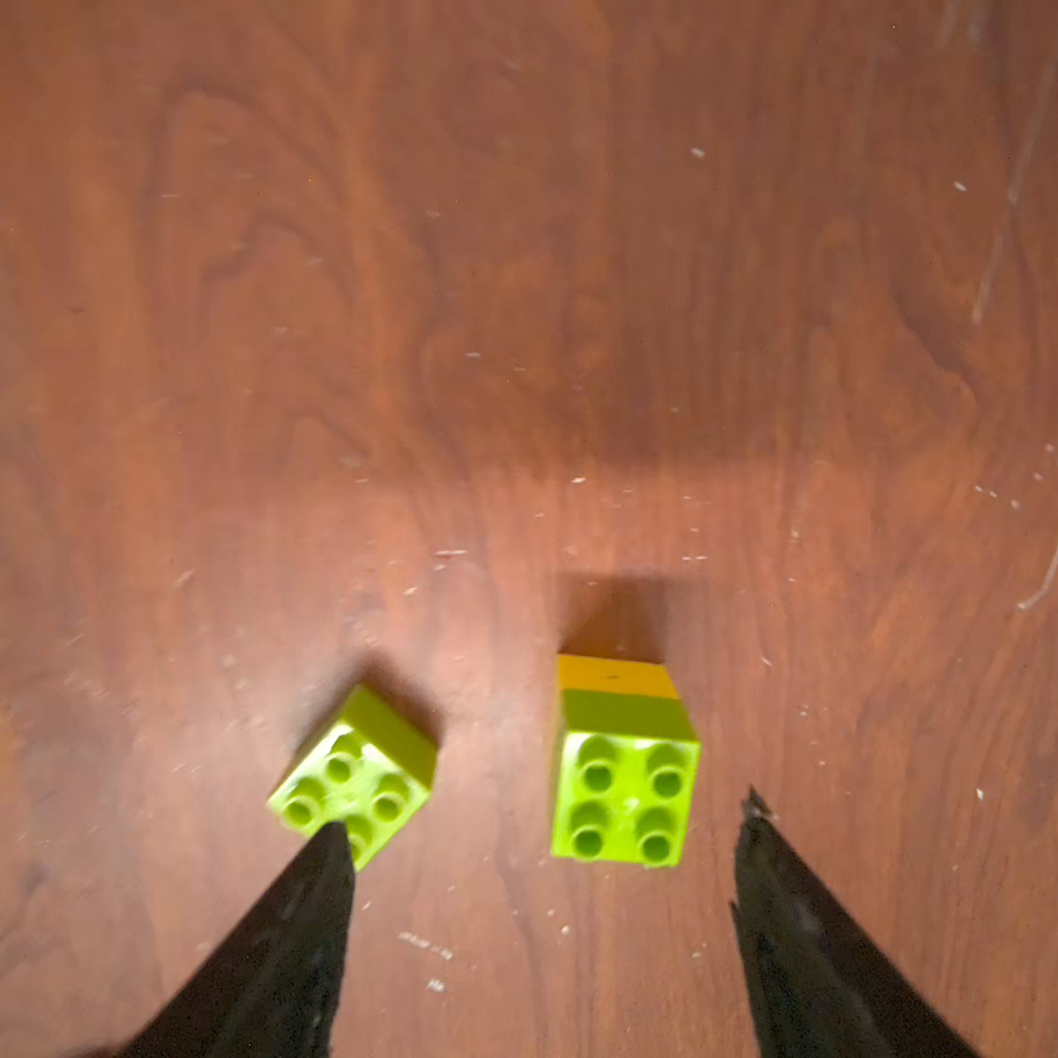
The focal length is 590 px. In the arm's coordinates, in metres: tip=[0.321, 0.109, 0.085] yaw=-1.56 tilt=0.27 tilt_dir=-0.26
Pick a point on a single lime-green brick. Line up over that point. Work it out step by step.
Single lime-green brick: at (354, 779)
Where the gripper would land: (547, 683)
Gap right in the picture ≈ -0.049 m
Gap up in the picture ≈ -0.020 m
Picture right, in the arm's axes = (cos(yaw), sin(yaw)) = (cos(-1.56), sin(-1.56)) = (0.011, -1.000)
Picture up, in the arm's axes = (-sin(yaw), cos(yaw)) = (1.000, 0.011)
Move = gap right × picture right + gap up × picture up = -0.049 × (0.011, -1.000) + (-0.020) × (1.000, 0.011) = (-0.021, 0.049) m
New position = tip + move = (0.321, 0.109) + (-0.021, 0.049) = (0.300, 0.158) m
Distance to move = √((-0.021)² + 0.049²) = 0.053 m
Lined up before the move (within 0.02 m)? 0.053 ≥ 0.02, so no
